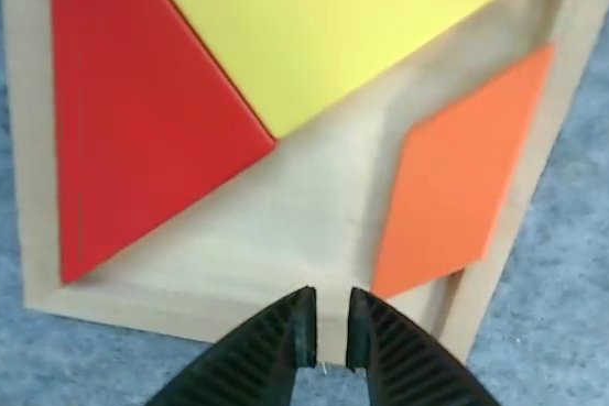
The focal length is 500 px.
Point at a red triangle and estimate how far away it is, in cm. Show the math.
Pixel: (134, 123)
Opposite edges: (55, 114), (247, 106)
Size in pixels = sqrt((247 - 55)**2 + (114 - 106)**2) = 192 px
True size ~ 4.2 cm
Depth = focal length * true size / size in pixels = 500 * 4.2 / 192 = 10.9 cm
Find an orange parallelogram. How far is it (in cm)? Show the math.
Pixel: (458, 177)
Opposite edges: (402, 150), (510, 185)
Size in pixels = sqrt((510 - 402)**2 + (185 - 150)**2) = 114 px
True size ~ 2.7 cm
Depth = focal length * true size / size in pixels = 500 * 2.7 / 114 = 11.8 cm
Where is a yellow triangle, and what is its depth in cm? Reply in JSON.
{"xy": [333, 12], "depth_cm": 10.0}
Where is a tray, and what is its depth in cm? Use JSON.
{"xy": [311, 222], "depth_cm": 12.9}
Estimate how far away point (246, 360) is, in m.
0.097
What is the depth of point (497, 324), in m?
0.143
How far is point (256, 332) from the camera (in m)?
0.104
